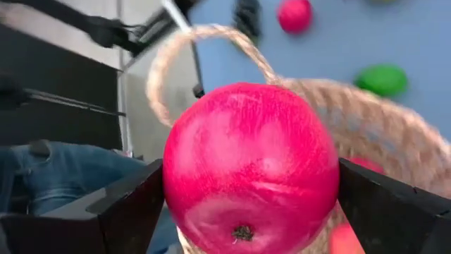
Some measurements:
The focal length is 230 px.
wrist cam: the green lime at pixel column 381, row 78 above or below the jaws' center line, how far 0.008 m up in the wrist view.
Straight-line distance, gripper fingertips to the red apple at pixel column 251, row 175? My estimate: 0.034 m.
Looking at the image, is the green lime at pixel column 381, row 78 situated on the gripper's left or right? Easy: right.
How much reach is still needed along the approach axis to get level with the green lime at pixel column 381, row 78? I'd say 0.241 m.
